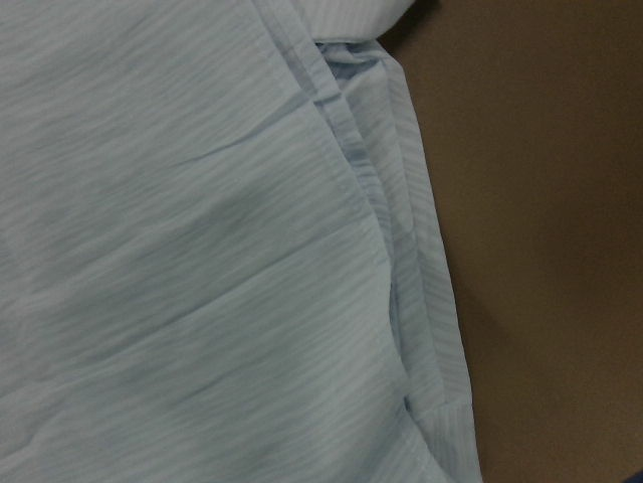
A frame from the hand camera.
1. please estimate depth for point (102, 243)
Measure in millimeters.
207 mm
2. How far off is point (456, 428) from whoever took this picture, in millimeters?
189 mm
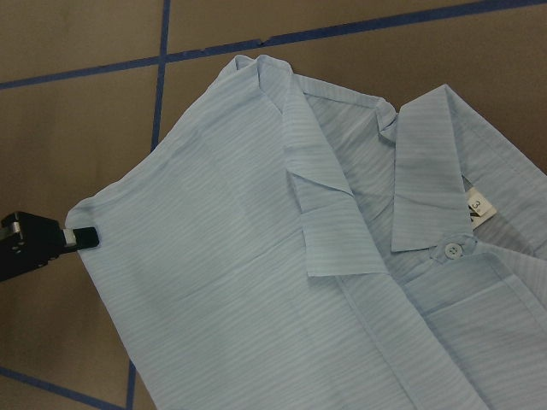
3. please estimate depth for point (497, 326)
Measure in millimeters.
289 mm
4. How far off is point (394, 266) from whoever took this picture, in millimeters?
325 mm
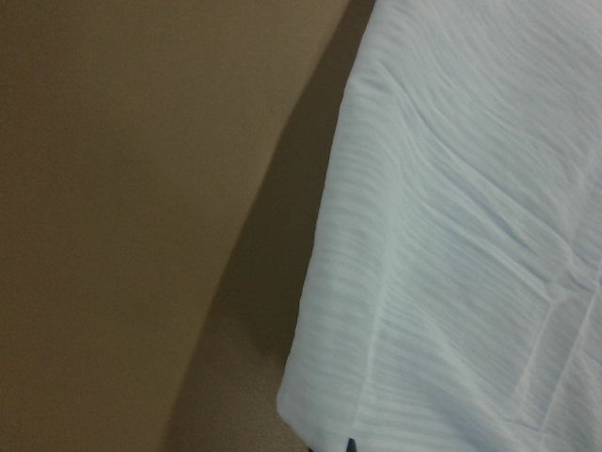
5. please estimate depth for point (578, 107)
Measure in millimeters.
218 mm
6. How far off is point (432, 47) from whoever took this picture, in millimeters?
195 mm
